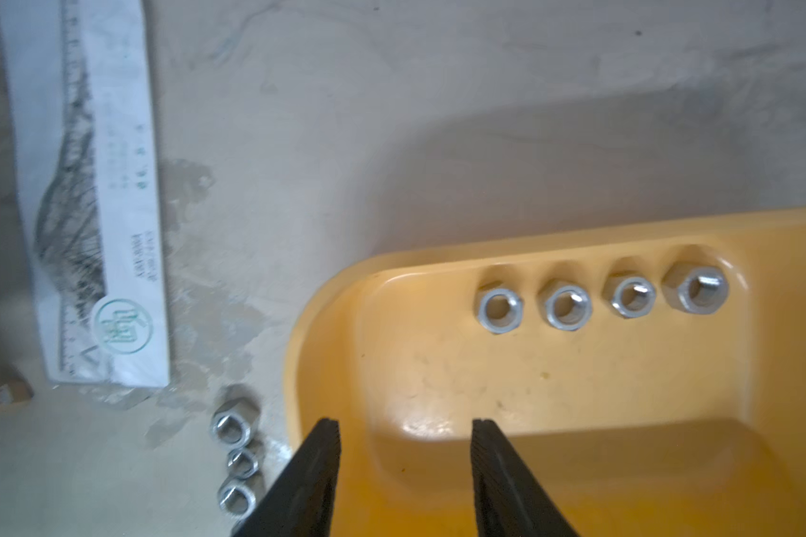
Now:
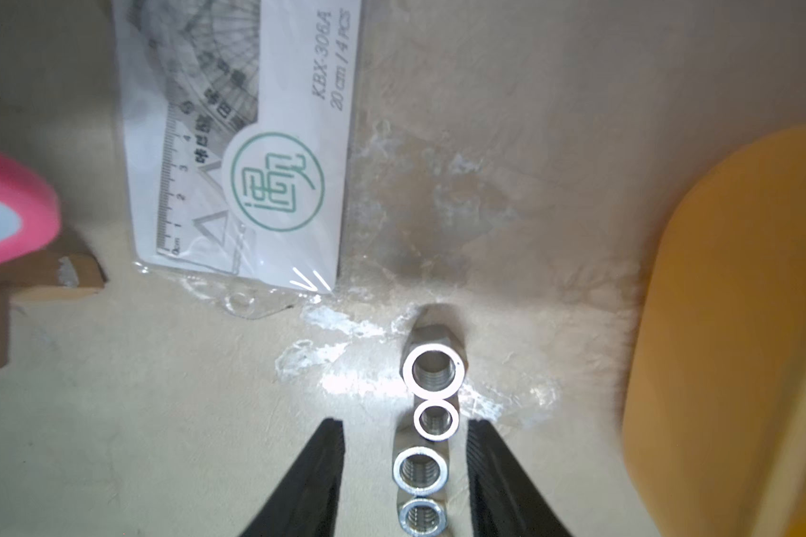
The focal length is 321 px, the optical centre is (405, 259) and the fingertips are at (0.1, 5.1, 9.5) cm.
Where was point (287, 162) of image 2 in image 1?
[126, 314]
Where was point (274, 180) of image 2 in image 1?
[120, 325]
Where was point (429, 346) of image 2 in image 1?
[225, 414]
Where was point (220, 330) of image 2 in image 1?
[107, 419]
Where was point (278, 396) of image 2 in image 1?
[149, 459]
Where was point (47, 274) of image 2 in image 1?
out of view
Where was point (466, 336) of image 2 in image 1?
[260, 402]
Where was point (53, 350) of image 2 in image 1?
[1, 446]
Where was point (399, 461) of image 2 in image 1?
[224, 495]
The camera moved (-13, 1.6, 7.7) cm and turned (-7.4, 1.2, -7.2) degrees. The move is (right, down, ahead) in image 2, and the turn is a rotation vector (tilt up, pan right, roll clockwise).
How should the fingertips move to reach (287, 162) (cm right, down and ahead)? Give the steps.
Match in image 1: (126, 314)
Lens distortion: small
Corrected for the turn = (126, 314) rotated by (7.4, -1.2, 7.2) degrees = (114, 237)
Shift in x = 114 - 287 = -173 px
Pixels from centre = 114 - 405 = -291 px
Depth = (focal length · move right - pixels from centre · move ahead) / shift = (321 · (-13) - (-291) · 7.7) / (-173) = (-4173 - (-2240.7)) / (-173) = -1932.3 / (-173) = 11.2 cm
Right of the camera ≈ -4.1 cm
Down from the camera ≈ -3.2 cm
Offset = (right, down, depth) - fingertips = (-4.1, -3.2, 11.2) - (0.1, 5.1, 9.5) = (-4.2, -8.3, 1.7) cm
Is that point where the fingertips would close? no
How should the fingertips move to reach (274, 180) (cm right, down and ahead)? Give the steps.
Match in image 1: (120, 325)
Lens distortion: small
Corrected for the turn = (120, 325) rotated by (7.4, -1.2, 7.2) degrees = (107, 247)
Shift in x = 107 - 274 = -167 px
Pixels from centre = 107 - 405 = -298 px
Depth = (focal length · move right - pixels from centre · move ahead) / shift = (321 · (-13) - (-298) · 7.7) / (-167) = (-4173 - (-2294.6)) / (-167) = -1878.4 / (-167) = 11.2 cm
Right of the camera ≈ -4.6 cm
Down from the camera ≈ -2.6 cm
Offset = (right, down, depth) - fingertips = (-4.6, -2.6, 11.2) - (0.1, 5.1, 9.5) = (-4.7, -7.7, 1.7) cm
Is that point where the fingertips would close? no
